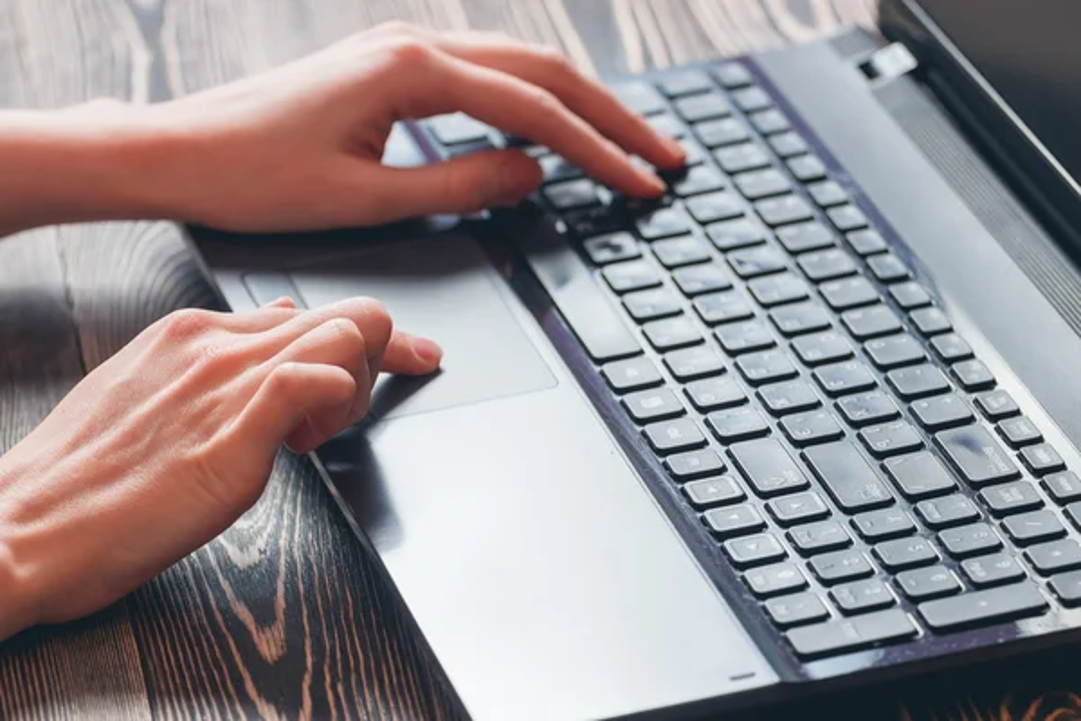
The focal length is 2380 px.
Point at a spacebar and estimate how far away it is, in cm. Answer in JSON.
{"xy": [577, 296], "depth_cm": 77.9}
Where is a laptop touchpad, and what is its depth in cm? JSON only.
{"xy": [440, 314], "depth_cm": 77.5}
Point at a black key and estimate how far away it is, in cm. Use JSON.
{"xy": [851, 633], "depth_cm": 65.2}
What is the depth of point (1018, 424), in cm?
71.4
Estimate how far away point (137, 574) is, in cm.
69.5
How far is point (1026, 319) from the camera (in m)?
0.760
